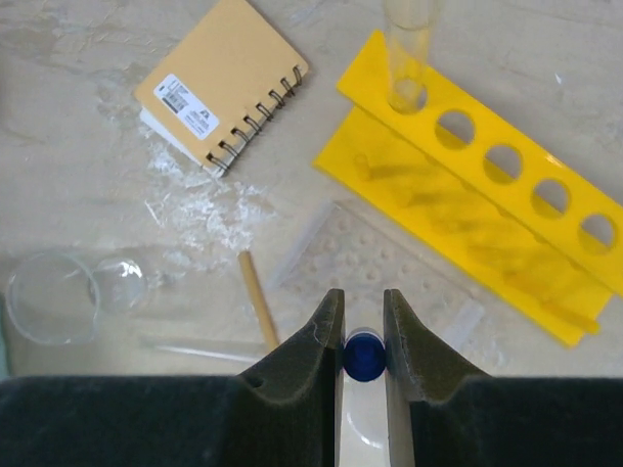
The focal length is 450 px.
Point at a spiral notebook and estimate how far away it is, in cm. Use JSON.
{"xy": [219, 82], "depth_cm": 31.5}
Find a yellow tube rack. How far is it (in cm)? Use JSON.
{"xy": [521, 215], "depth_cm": 23.9}
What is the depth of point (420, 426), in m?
0.048
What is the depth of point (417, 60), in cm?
23.6
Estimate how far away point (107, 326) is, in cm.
33.8
